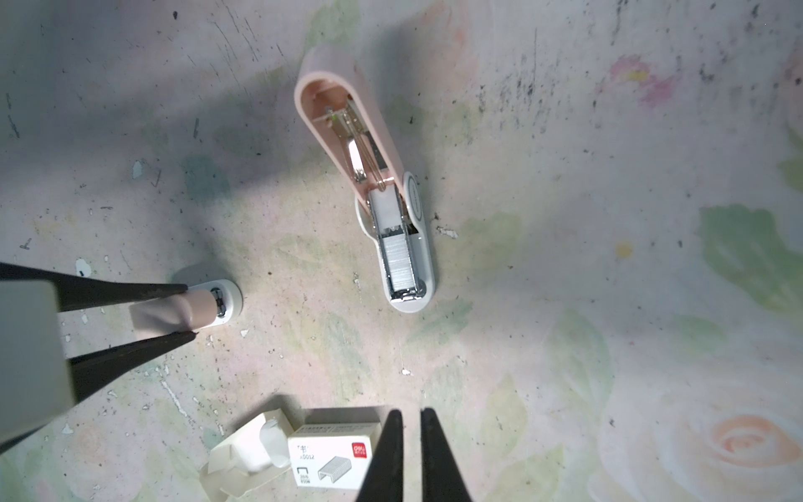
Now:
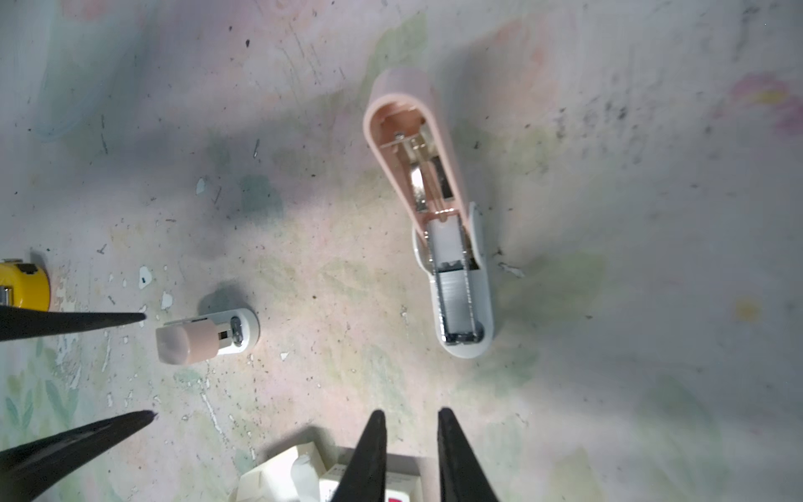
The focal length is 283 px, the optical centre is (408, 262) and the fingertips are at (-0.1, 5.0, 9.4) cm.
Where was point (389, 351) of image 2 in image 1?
[345, 315]
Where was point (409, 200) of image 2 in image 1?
[348, 171]
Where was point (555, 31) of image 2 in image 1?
[473, 13]
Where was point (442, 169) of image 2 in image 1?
[374, 141]
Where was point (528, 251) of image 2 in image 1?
[460, 215]
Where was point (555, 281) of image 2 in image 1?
[482, 239]
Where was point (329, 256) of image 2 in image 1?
[281, 233]
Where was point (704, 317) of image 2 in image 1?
[595, 259]
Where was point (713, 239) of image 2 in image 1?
[600, 195]
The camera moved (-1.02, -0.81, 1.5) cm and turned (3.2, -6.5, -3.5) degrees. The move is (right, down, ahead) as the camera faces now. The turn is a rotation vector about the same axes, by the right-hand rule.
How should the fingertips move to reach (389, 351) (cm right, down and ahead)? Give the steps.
Same point in image 1: (345, 315)
Lens distortion: small, but non-square pixels can throw off triangulation
Depth by eye ≈ 15.7 cm
Right of the camera ≈ -1.0 cm
Down from the camera ≈ 4.6 cm
Offset = (right, down, depth) - fingertips = (-1.0, 4.6, 15.7) - (-0.1, 5.0, 9.4) = (-0.9, -0.4, 6.3) cm
Between the fingers? no
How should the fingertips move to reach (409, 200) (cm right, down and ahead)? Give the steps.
Same point in image 1: (348, 171)
Lens distortion: small
Without the rotation = (348, 171) rotated by (-3.2, 6.5, 3.5) degrees = (387, 187)
Parallax in x = 387 - 409 = -22 px
Pixels from centre = 387 - 408 = -21 px
Depth = (focal length * move right - pixels from centre * move ahead) / parallax = (283 * (-1.02) - (-21) * 1.5) / (-22) = (-288.66 - (-31.5)) / (-22) = -257.16 / (-22) = 11.7 cm
Right of the camera ≈ 0.0 cm
Down from the camera ≈ -2.4 cm
Offset = (right, down, depth) - fingertips = (0.0, -2.4, 11.7) - (-0.1, 5.0, 9.4) = (0.1, -7.4, 2.3) cm
Between the fingers? no
